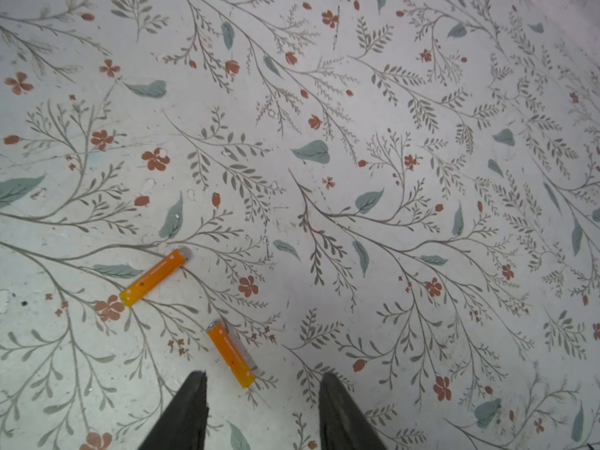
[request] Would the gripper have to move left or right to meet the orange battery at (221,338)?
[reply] left
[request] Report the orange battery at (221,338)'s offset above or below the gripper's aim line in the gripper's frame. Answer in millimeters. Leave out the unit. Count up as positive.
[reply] -47
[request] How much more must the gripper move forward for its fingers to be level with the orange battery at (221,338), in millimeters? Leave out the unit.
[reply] 65
